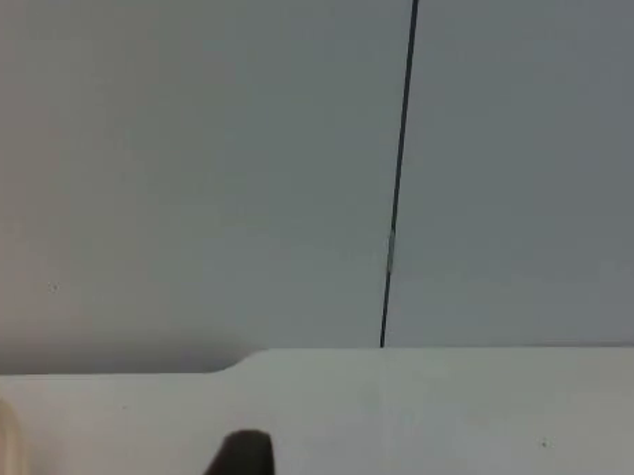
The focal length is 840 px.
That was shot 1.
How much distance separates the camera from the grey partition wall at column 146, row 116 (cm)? 63.4
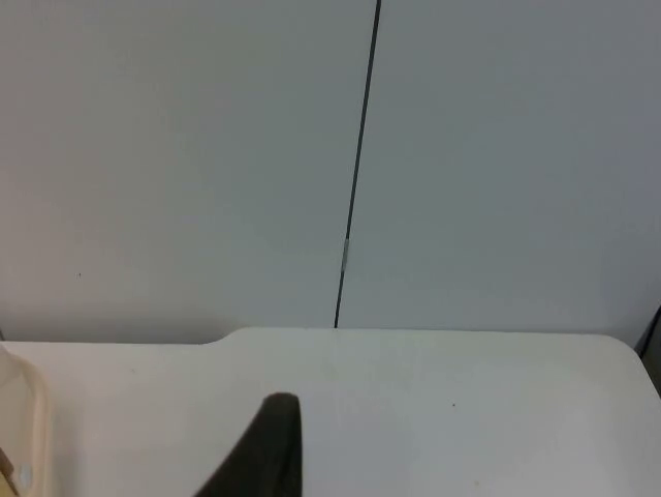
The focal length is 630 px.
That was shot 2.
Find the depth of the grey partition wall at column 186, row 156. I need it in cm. 61.1
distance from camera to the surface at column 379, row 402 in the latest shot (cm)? 70.6
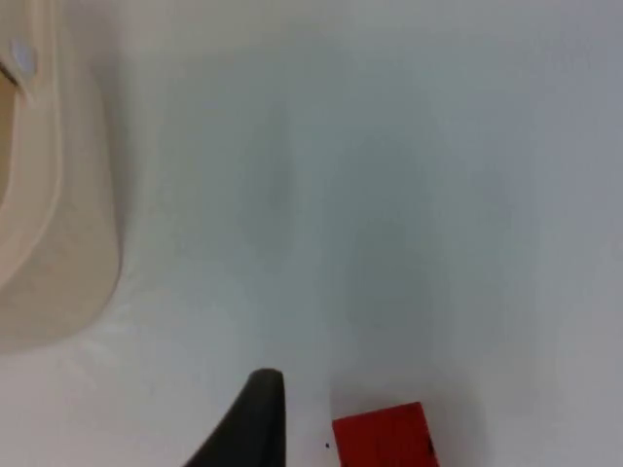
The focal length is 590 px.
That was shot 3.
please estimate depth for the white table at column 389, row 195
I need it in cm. 41.5
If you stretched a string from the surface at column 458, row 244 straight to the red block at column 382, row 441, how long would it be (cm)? 14.9
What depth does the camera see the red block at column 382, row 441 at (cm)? 31.4
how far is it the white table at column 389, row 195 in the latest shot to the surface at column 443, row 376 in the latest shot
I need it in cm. 12.8
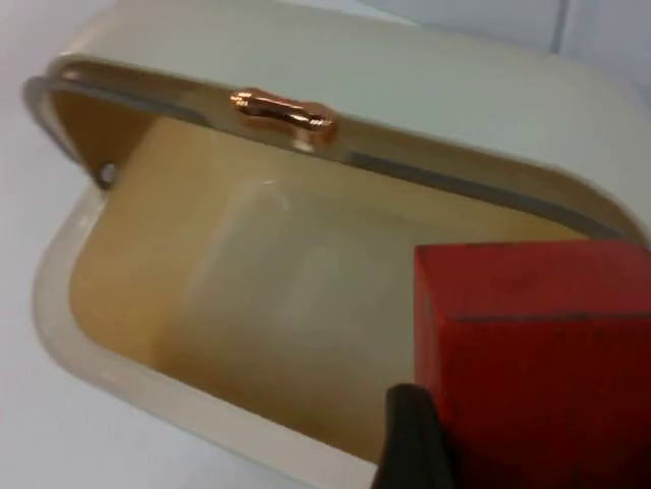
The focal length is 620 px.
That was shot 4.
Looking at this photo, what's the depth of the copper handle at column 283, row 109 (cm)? 26.7
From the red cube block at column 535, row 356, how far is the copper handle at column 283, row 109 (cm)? 19.1
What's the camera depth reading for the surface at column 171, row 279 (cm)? 49.6
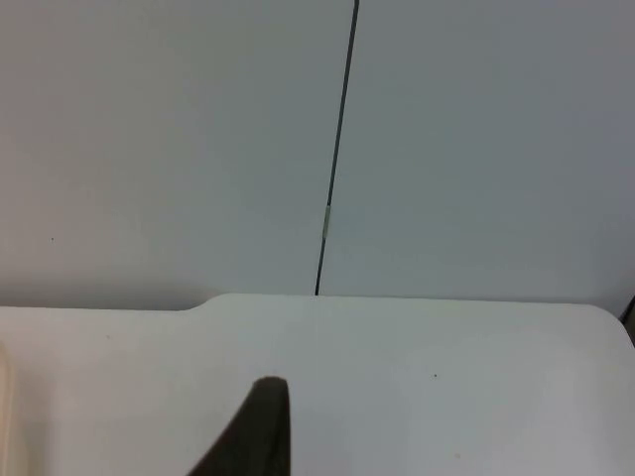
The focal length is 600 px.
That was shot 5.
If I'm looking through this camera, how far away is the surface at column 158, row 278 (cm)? 71.1
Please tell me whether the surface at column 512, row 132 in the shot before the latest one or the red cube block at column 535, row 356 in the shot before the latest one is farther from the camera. surface at column 512, row 132 in the shot before the latest one
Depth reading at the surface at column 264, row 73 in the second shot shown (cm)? 55.8
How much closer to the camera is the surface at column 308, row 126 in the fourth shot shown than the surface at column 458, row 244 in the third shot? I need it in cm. 13.6
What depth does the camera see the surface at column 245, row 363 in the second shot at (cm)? 73.2
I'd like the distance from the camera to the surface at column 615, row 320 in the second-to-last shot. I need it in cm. 10.1
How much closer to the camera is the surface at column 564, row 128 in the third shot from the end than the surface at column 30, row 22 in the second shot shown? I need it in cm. 8.7
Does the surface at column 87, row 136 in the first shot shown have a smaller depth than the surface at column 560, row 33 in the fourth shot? no
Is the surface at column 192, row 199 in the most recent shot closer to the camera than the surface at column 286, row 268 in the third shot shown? no
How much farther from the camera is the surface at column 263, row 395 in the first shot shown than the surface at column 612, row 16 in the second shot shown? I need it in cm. 20.9
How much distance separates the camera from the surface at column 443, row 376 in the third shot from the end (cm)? 37.2
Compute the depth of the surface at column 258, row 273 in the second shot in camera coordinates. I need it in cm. 72.1
